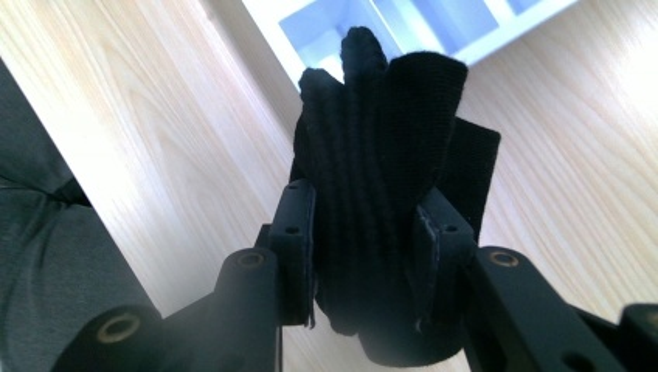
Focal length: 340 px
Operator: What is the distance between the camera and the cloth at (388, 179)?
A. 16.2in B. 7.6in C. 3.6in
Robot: C
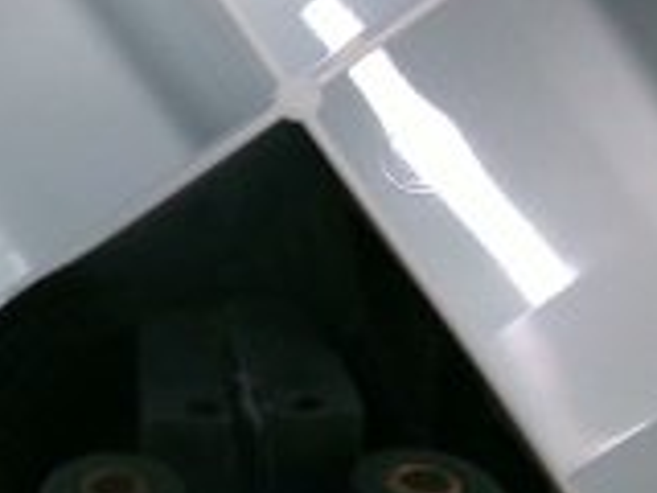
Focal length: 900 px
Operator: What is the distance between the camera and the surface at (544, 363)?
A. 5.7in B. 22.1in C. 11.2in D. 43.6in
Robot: A
